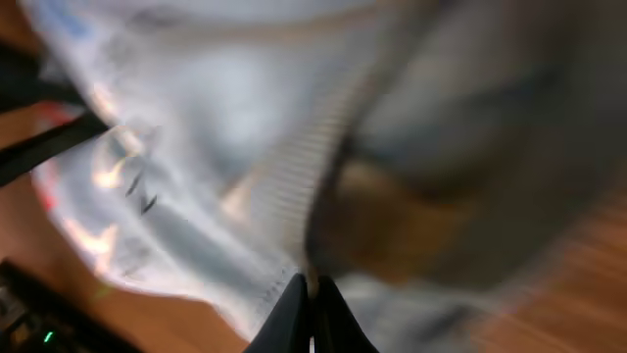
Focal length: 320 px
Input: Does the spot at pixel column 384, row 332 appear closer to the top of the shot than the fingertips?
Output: No
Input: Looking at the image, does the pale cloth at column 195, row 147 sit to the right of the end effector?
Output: No
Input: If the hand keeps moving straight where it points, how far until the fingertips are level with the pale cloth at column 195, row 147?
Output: 8.4 centimeters
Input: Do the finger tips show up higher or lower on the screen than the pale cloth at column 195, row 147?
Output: Lower
